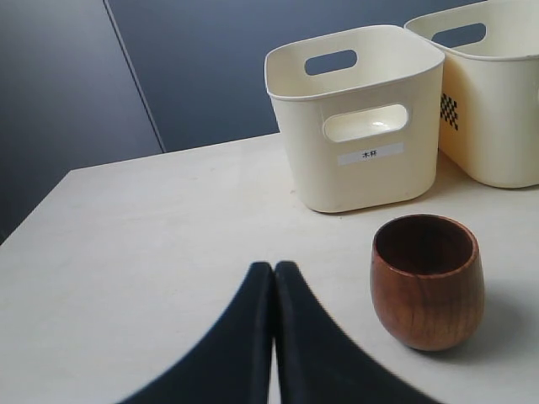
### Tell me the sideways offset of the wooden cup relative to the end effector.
Probably 101 mm right.

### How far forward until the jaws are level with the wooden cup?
Around 127 mm forward.

